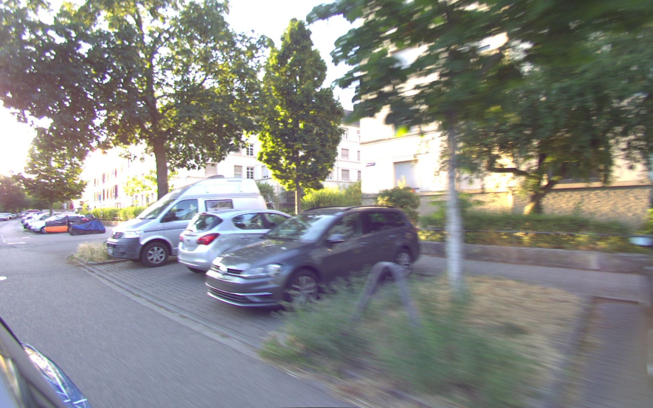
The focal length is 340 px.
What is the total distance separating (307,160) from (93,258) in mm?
9507

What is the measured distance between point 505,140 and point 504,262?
9.62 feet

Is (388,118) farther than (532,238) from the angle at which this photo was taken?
No

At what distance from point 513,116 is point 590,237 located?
389 centimetres

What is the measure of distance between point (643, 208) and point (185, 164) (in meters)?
18.6

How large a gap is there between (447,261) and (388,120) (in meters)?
5.22

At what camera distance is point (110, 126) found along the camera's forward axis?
523 inches

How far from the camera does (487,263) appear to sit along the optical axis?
7973mm

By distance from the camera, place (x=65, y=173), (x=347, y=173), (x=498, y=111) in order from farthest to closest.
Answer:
1. (x=347, y=173)
2. (x=65, y=173)
3. (x=498, y=111)

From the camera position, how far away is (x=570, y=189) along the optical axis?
12.4 metres

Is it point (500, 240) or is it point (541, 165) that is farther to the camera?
point (541, 165)

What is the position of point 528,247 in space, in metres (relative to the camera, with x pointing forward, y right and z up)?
(7.83, 4.78, -1.01)

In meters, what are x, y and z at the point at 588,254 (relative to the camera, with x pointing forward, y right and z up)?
(7.03, 5.54, -1.05)

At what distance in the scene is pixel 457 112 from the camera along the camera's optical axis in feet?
14.7

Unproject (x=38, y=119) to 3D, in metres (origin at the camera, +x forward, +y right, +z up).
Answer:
(8.93, -7.45, 2.14)

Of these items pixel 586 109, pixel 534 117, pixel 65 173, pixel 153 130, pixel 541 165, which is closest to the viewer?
pixel 586 109

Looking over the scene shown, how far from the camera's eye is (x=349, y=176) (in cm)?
5041

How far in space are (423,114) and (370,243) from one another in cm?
235

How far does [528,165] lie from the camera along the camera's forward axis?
13361 millimetres

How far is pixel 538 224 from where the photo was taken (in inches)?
310

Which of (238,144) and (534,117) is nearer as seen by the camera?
(534,117)

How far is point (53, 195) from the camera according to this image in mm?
33751

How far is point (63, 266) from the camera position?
10382mm
